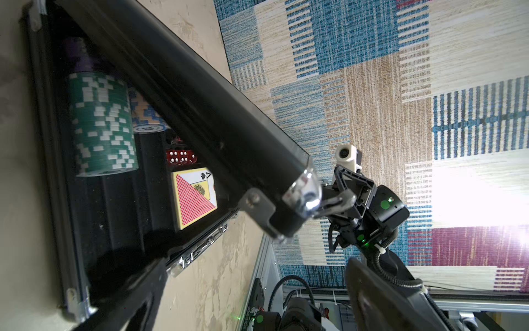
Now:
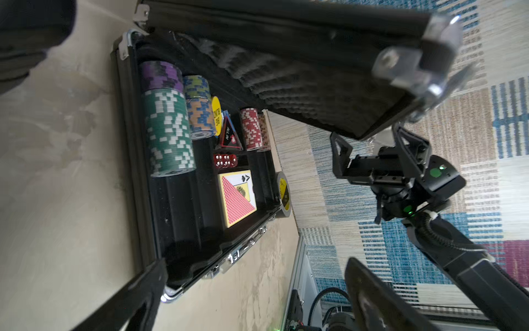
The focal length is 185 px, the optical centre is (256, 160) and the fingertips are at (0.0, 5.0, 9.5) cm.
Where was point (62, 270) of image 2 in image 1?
out of view
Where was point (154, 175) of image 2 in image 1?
[81, 175]
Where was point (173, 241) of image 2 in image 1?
[110, 249]
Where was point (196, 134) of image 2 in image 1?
[143, 128]
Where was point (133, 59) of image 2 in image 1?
[49, 32]
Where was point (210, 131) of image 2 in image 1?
[160, 126]
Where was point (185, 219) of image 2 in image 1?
[126, 224]
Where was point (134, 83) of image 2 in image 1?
[49, 62]
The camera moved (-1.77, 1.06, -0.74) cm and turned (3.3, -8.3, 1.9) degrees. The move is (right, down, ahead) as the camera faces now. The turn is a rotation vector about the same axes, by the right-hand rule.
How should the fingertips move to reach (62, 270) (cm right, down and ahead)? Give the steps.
Same point in image 1: out of view, so can't triangulate
Depth by eye ≈ 11.2 cm
Right of the camera ≈ -11.8 cm
Down from the camera ≈ 6.3 cm
Offset = (right, down, depth) - fingertips = (-11.8, 6.3, 11.2) - (0.0, 5.0, 9.5) = (-11.8, 1.3, 1.7) cm
Would closing now pinch that exact spot? no
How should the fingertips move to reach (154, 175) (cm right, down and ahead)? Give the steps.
Same point in image 1: (81, 175)
Lens distortion: small
Corrected for the turn = (81, 175) rotated by (-3.3, 8.3, -1.9) degrees = (126, 188)
Parallax in x = 126 - 154 = -28 px
Pixels from centre = 126 - 256 = -130 px
Depth = (focal length × move right - pixels from centre × move ahead) / parallax = (185 × (-1.77) - (-130) × (-0.74)) / (-28) = (-327.45 - 96.2) / (-28) = -423.65 / (-28) = 15.1 cm
Right of the camera = (x - centre x) × depth / focal length = (154 - 256) × 15.1 / 185 = -8.3 cm
Down from the camera = (y - centre y) × depth / focal length = (175 - 160) × 15.1 / 185 = 1.2 cm
Offset = (right, down, depth) - fingertips = (-8.3, 1.2, 15.1) - (0.0, 5.0, 9.5) = (-8.3, -3.8, 5.6) cm
Would closing now pinch that exact spot? no
